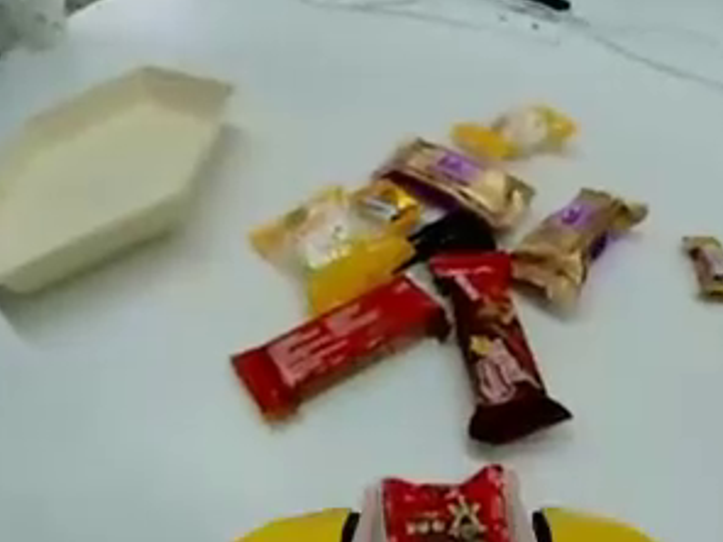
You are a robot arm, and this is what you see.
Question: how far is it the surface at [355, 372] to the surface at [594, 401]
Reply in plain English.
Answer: The distance is about 0.098 meters.

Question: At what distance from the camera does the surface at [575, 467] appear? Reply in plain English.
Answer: I'd estimate 0.169 meters.

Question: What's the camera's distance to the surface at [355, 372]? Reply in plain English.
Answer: It's about 0.208 meters away.

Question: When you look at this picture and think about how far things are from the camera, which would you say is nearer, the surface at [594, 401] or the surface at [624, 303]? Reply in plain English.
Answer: It looks like the surface at [594, 401] is nearer.

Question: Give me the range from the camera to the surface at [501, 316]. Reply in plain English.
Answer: 0.202 meters, roughly.

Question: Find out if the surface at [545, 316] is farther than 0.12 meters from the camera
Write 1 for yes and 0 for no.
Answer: 1

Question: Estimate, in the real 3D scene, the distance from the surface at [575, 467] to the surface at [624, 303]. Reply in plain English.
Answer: The distance is about 0.087 meters.

